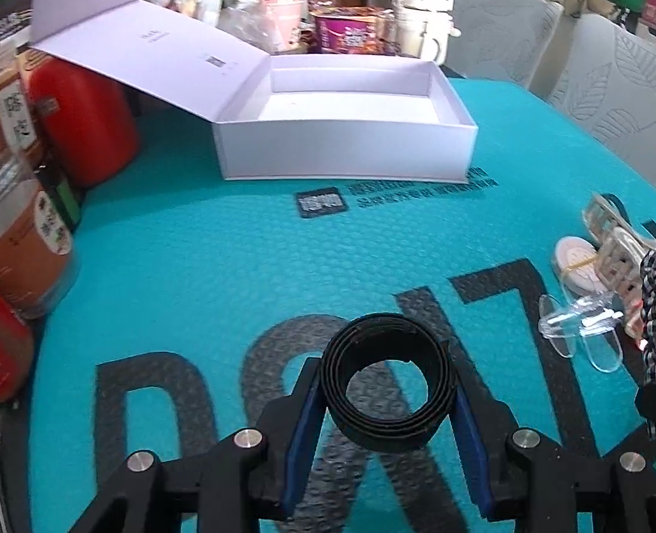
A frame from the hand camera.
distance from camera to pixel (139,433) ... 166 mm.
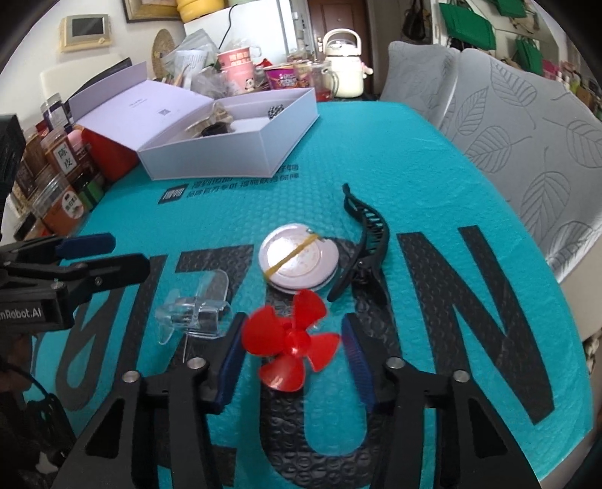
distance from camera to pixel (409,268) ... 151 mm.
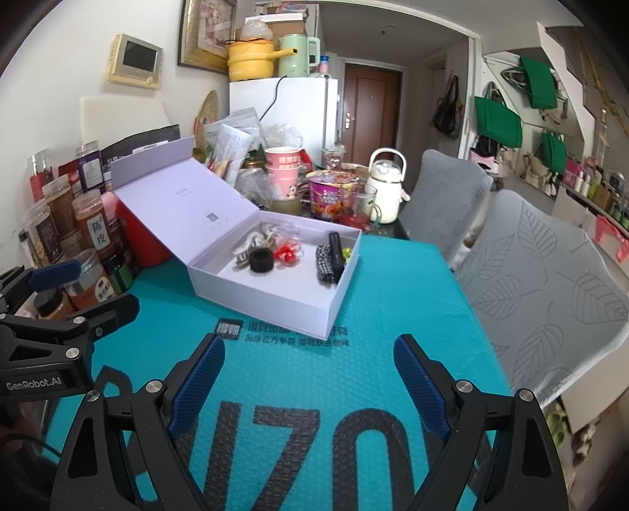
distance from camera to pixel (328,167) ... 879 mm.
